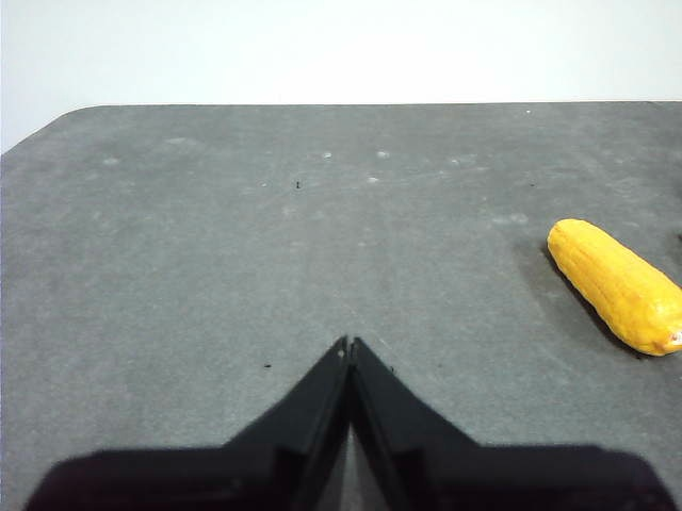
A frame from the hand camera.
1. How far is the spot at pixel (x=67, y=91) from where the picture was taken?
About 68.1 cm.
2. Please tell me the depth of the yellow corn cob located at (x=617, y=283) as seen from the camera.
About 29.3 cm.
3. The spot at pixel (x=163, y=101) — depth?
About 69.3 cm.
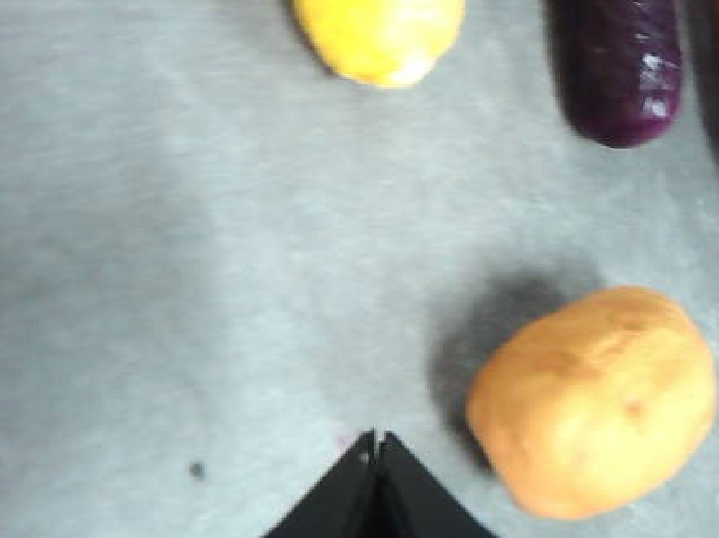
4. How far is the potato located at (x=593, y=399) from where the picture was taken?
About 19.9 cm.
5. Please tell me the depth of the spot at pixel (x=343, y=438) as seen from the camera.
About 21.3 cm.
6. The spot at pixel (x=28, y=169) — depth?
About 18.0 cm.
